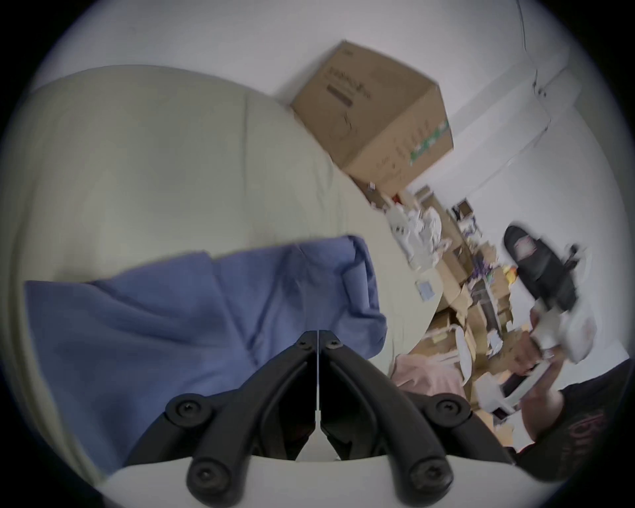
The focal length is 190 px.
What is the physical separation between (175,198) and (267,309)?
0.178 metres

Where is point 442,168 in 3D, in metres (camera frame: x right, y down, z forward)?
(1.699, -1.180, 2.043)

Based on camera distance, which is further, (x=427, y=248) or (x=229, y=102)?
(x=427, y=248)

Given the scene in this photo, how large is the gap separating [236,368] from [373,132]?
72.3 centimetres

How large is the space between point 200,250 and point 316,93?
945mm

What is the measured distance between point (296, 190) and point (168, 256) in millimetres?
274

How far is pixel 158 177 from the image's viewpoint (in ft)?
0.575

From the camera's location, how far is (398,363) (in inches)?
11.93

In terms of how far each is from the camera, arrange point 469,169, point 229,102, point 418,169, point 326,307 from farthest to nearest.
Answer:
point 469,169 > point 418,169 > point 229,102 > point 326,307

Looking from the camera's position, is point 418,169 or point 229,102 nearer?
point 229,102

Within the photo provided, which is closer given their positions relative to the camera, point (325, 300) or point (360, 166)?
point (325, 300)

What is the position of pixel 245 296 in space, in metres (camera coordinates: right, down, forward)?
(-0.076, 0.044, 0.185)

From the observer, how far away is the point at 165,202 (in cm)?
17.1

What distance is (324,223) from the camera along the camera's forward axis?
36.9cm

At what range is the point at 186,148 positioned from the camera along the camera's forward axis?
22.6 centimetres

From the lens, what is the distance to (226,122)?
33.9cm

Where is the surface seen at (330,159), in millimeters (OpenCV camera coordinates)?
(47, -356, 645)

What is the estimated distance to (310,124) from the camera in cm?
73.7

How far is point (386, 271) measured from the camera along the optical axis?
45.3cm

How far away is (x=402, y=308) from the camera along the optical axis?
422 mm

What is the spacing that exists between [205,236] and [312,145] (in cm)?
57.7

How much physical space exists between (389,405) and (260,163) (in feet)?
1.293

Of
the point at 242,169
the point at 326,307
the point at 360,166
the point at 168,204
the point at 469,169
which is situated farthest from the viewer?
the point at 469,169
